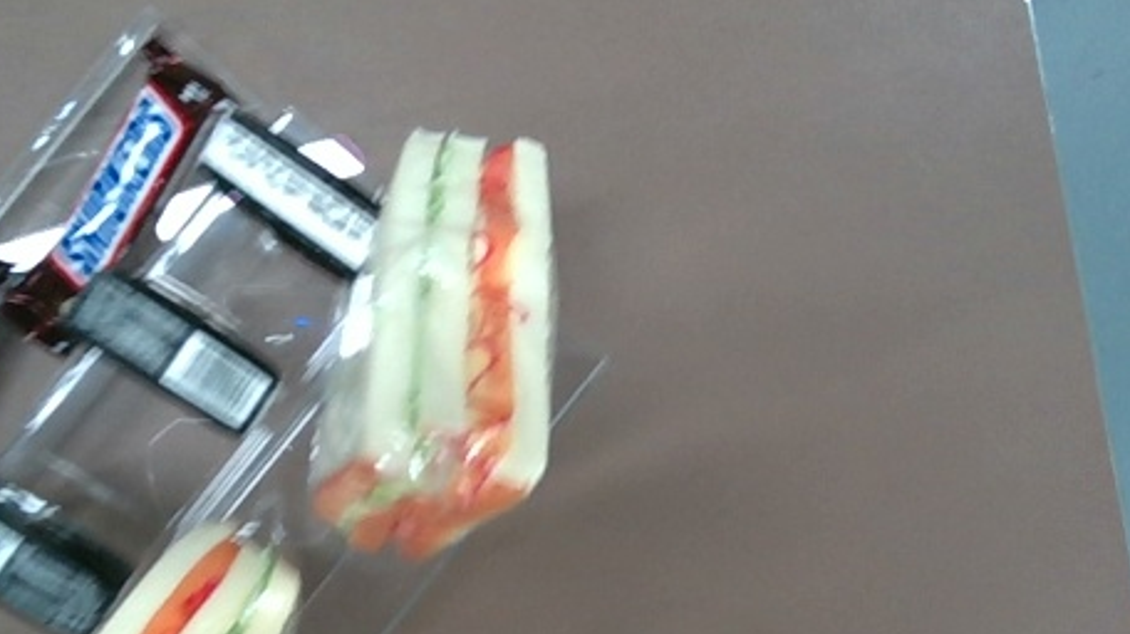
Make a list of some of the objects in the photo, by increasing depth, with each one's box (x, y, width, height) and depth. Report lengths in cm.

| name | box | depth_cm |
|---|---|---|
| packaged sandwich | [312, 131, 243, 429] | 24.6 |
| red snack package | [2, 40, 226, 312] | 41.6 |

